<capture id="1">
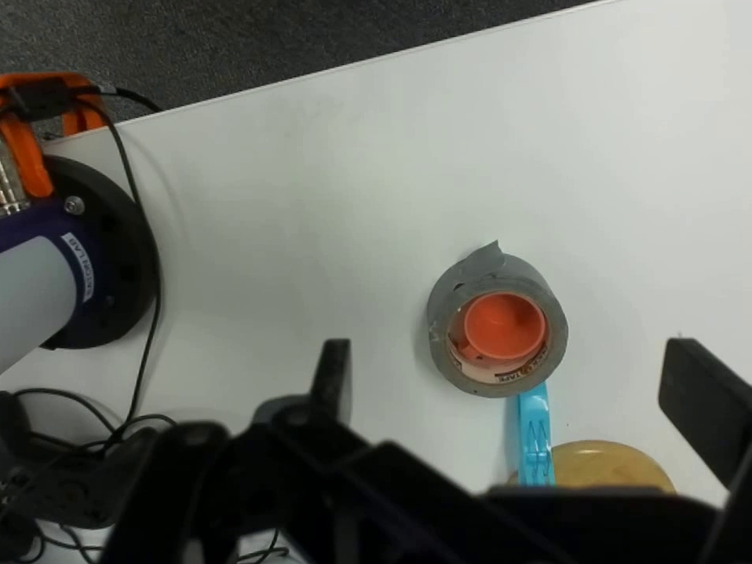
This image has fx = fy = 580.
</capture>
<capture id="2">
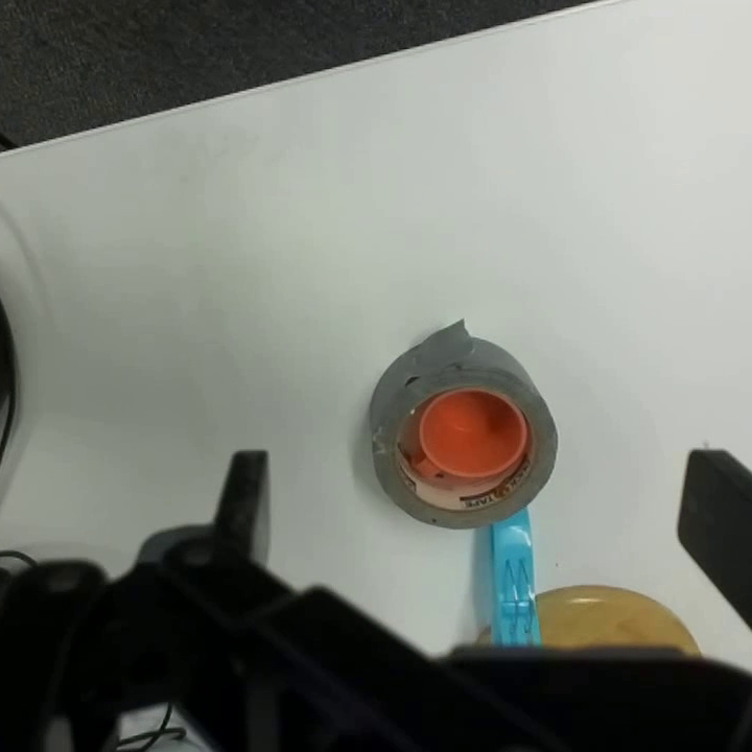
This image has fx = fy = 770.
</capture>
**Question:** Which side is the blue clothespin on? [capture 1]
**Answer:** right

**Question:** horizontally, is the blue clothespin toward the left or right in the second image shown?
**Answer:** right

